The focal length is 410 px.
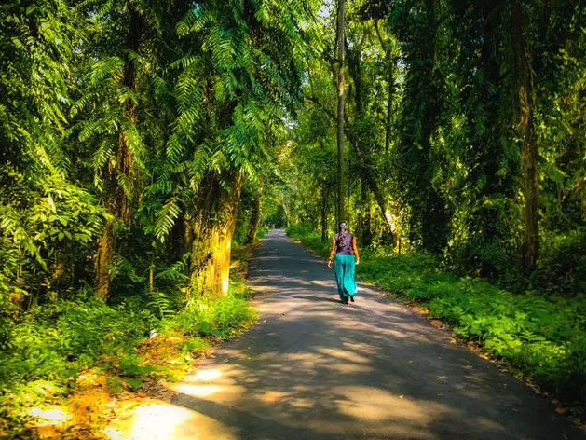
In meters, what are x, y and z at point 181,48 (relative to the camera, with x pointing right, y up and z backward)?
(-2.40, 3.70, -8.89)

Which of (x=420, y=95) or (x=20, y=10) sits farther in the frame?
(x=420, y=95)

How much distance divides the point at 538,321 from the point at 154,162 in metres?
8.40

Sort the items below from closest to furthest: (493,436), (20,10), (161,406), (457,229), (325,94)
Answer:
(493,436), (161,406), (20,10), (457,229), (325,94)

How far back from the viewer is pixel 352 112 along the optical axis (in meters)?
27.0

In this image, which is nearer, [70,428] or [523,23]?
[70,428]

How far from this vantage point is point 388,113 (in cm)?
2385

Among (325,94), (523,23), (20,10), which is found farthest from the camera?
(325,94)

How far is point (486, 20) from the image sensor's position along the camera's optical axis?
10.9 meters

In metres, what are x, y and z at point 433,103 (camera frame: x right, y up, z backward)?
(5.33, 4.43, -15.44)

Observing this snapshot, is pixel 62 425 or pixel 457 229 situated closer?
pixel 62 425

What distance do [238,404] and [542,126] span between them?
35.4 feet

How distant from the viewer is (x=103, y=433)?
162 inches

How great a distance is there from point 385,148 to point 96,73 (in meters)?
18.4

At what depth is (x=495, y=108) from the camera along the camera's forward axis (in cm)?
1161

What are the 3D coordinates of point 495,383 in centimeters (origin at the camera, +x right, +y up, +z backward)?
(262, -212, -525)

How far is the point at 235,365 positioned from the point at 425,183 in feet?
40.6

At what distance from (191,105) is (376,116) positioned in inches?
698

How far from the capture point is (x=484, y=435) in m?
3.92

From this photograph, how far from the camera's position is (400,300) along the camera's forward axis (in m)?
11.3

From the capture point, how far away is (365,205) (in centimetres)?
2413

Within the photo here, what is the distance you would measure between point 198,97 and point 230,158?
136cm
